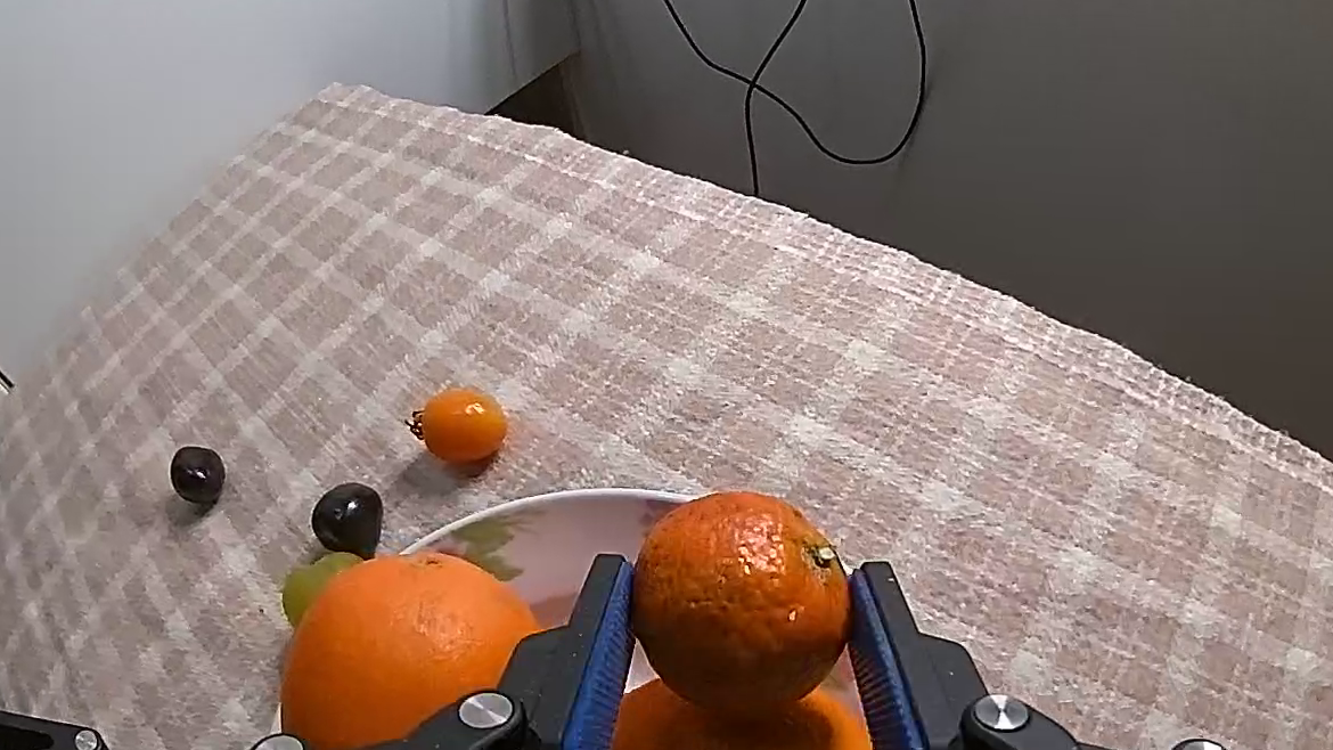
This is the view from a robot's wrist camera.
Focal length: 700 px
(1) Can you measure the smaller mandarin at (x=742, y=600) to the woven checked cloth at (x=844, y=319)?
Solution: roughly 16.9 cm
(2) Teleop here, how wide is the smaller mandarin so I can set the jaws?
Solution: roughly 3.5 cm
(3) From the camera, how far is the smaller mandarin?
Solution: roughly 10.4 cm
